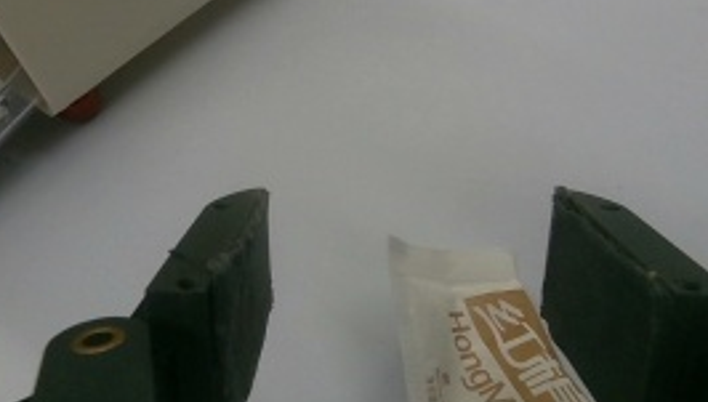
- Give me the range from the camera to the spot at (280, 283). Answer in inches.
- About 6.4 in
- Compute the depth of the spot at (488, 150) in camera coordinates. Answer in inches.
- About 7.3 in
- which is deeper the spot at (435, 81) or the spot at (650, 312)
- The spot at (435, 81)
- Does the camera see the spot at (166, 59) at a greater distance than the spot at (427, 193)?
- Yes
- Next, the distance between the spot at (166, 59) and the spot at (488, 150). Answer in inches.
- About 5.2 in
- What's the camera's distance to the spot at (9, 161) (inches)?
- About 8.0 in
